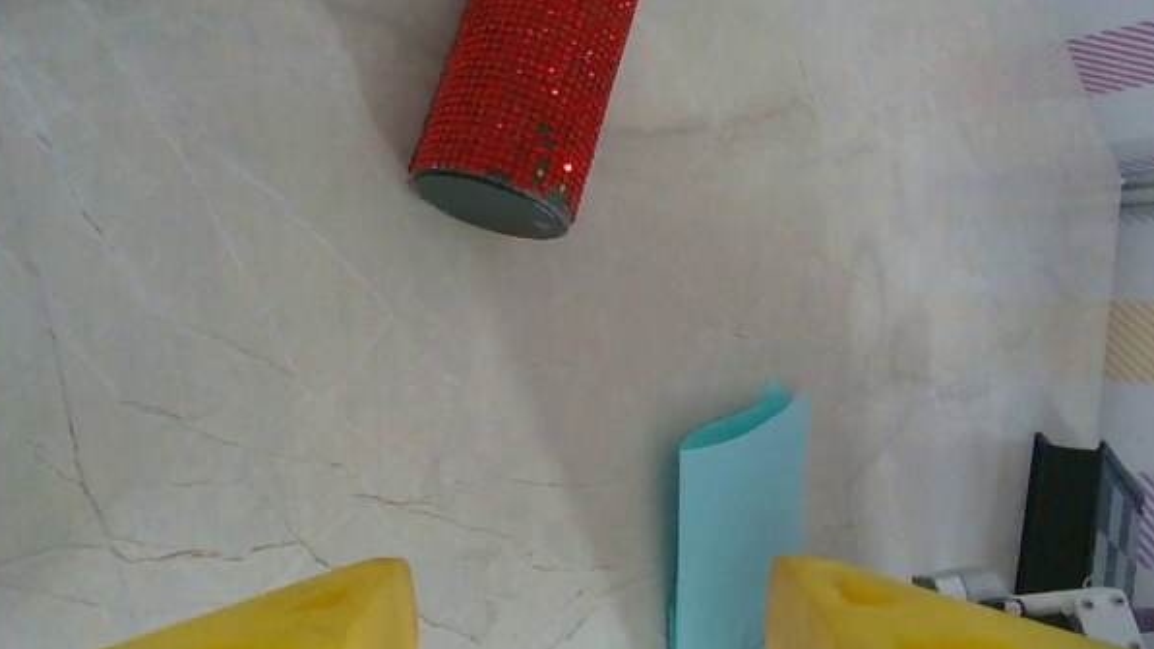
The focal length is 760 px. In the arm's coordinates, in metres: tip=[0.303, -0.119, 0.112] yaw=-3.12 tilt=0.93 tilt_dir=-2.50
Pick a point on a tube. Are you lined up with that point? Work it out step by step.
Tube: at (546, 16)
Where the gripper would land if lowered straight down: (253, 492)
Offset right in the image ≈ 0.047 m
Offset up in the image ≈ 0.102 m
Image right, in the arm's axes = (cos(yaw), sin(yaw)) = (cos(-3.12), sin(-3.12)) = (-1.000, -0.022)
Image up, in the arm's axes = (-sin(yaw), cos(yaw)) = (0.022, -1.000)
Move = offset right × image right + offset up × image up = 0.047 × (-1.000, -0.022) + 0.102 × (0.022, -1.000) = (-0.045, -0.103) m
New position = tip + move = (0.303, -0.119) + (-0.045, -0.103) = (0.258, -0.222) m
Distance to move = √((-0.045)² + (-0.103)²) = 0.112 m
Lined up (within 0.02 m)? 0.112 ≥ 0.02, so no
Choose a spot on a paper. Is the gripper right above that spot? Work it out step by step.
Paper: at (738, 522)
Where the gripper would land if lowered straight down: (253, 492)
Offset right in the image ≈ 0.179 m
Offset up in the image ≈ -0.038 m
Image right, in the arm's axes = (cos(yaw), sin(yaw)) = (cos(-3.12), sin(-3.12)) = (-1.000, -0.022)
Image up, in the arm's axes = (-sin(yaw), cos(yaw)) = (0.022, -1.000)
Move = offset right × image right + offset up × image up = 0.179 × (-1.000, -0.022) + (-0.038) × (0.022, -1.000) = (-0.180, 0.034) m
New position = tip + move = (0.303, -0.119) + (-0.180, 0.034) = (0.123, -0.085) m
Distance to move = √((-0.180)² + 0.034²) = 0.183 m
Lined up (within 0.02 m)? 0.183 ≥ 0.02, so no
